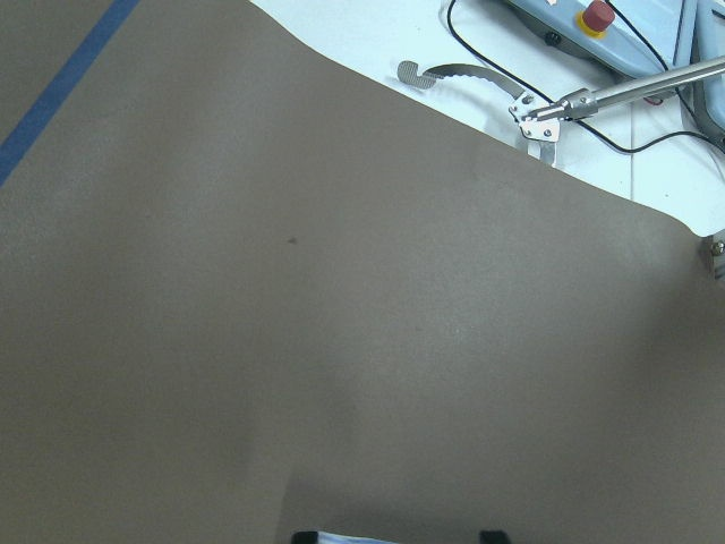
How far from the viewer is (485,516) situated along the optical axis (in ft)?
0.730

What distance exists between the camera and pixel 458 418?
0.775ft

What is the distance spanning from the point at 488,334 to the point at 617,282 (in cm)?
9.8

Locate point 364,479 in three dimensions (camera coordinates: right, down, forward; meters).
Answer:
(0.000, 0.082, 0.212)

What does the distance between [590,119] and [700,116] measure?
15.1 cm

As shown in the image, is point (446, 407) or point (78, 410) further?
point (446, 407)

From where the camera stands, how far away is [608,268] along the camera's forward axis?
30.4 centimetres

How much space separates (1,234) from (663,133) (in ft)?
1.972

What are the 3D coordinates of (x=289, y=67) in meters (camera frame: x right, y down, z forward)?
(-0.040, -0.111, 0.283)

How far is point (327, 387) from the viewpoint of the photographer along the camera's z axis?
0.727 ft

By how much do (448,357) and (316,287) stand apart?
2.74 inches

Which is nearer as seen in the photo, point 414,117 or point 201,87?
point 201,87

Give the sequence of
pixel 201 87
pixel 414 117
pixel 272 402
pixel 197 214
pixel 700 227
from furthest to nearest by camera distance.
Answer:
pixel 700 227 → pixel 414 117 → pixel 201 87 → pixel 197 214 → pixel 272 402

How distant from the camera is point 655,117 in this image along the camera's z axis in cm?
57.0

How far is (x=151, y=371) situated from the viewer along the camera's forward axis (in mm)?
201

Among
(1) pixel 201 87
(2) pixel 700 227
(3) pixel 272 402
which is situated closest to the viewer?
(3) pixel 272 402

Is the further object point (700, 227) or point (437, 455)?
point (700, 227)

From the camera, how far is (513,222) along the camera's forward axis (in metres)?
0.293

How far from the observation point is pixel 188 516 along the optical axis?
0.187 metres

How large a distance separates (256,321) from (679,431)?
225 mm

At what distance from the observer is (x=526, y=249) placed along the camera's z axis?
0.289 metres

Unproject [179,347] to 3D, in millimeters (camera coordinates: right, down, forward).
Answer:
(-72, 29, 208)

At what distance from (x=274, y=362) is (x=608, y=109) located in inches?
19.17
